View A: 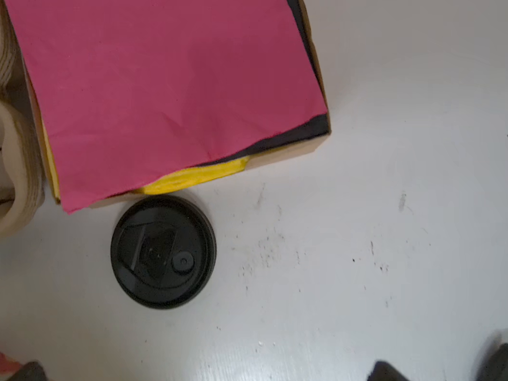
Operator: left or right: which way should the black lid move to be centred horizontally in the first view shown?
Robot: Right
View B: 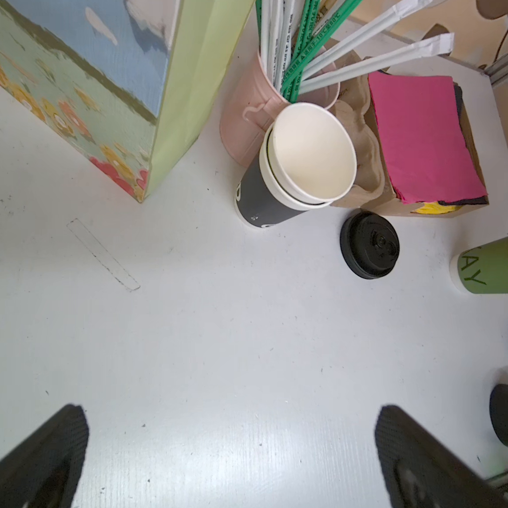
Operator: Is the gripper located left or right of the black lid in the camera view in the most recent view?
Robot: Left
